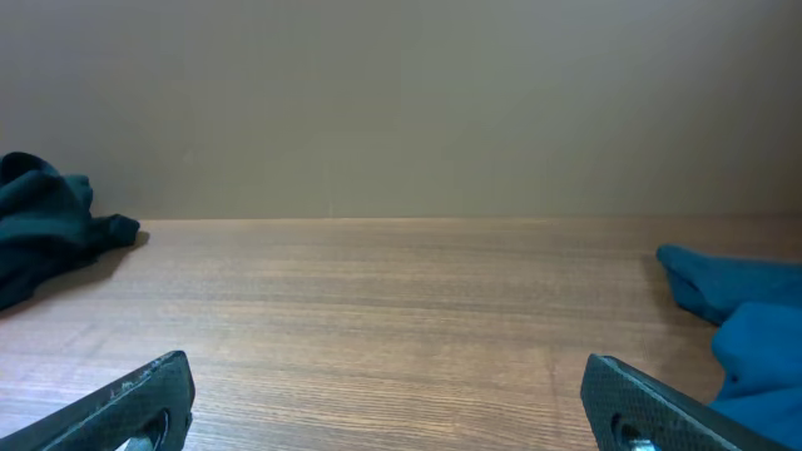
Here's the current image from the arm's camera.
- remaining stroke from fingertips to the blue garment at pixel (739, 292): 21.3 cm
- sideways move to the blue garment at pixel (739, 292): 28.5 cm right
